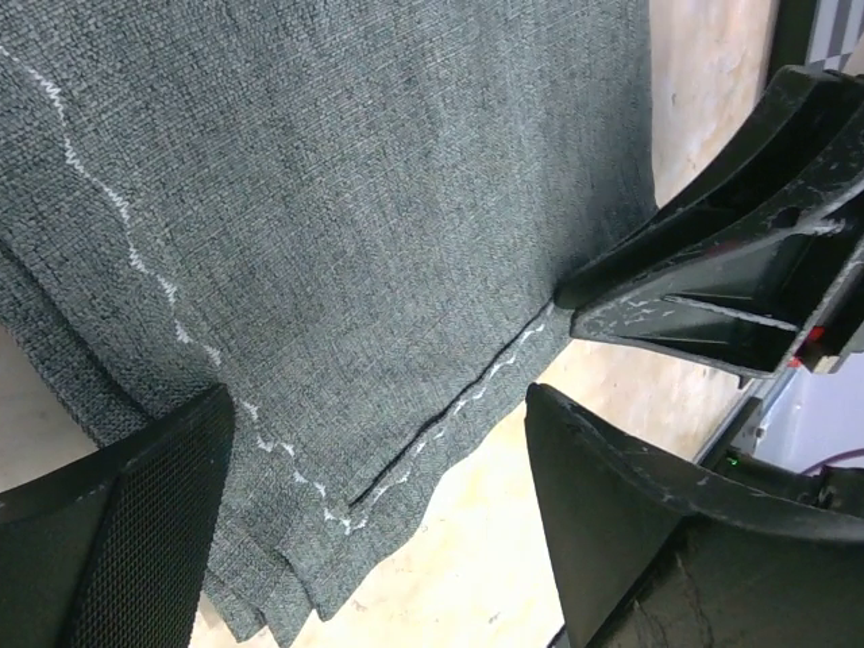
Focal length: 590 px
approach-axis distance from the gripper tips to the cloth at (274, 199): 3.8 cm
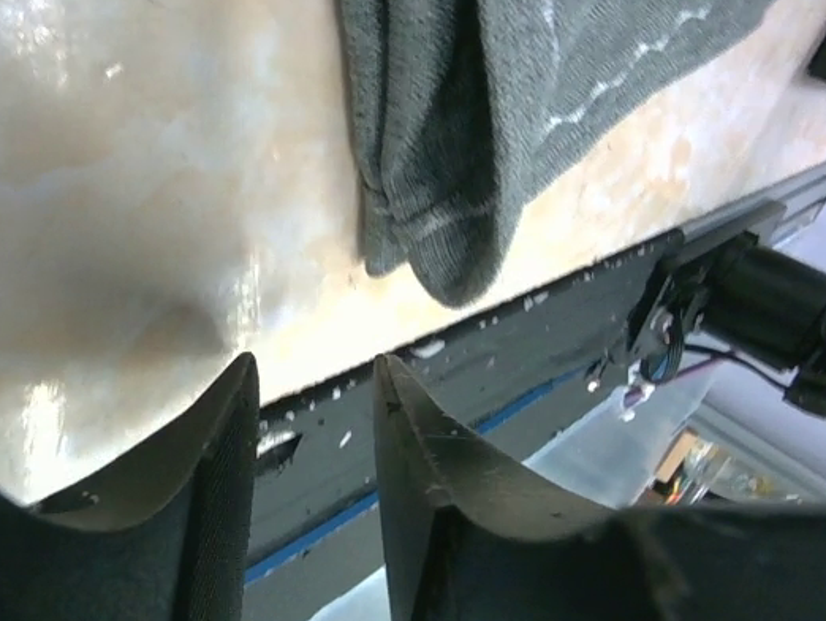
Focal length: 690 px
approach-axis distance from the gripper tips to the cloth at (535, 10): 3.2 cm
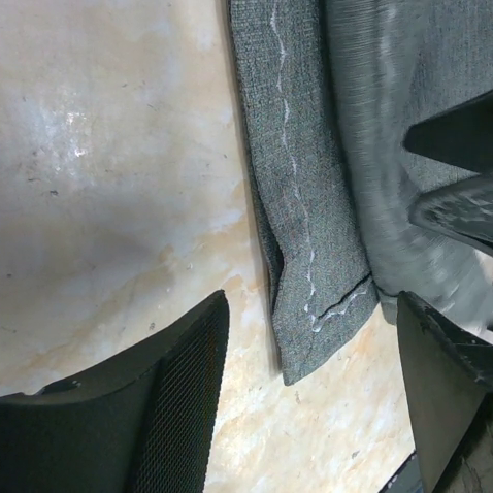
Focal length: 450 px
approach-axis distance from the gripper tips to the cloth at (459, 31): 19.0 cm
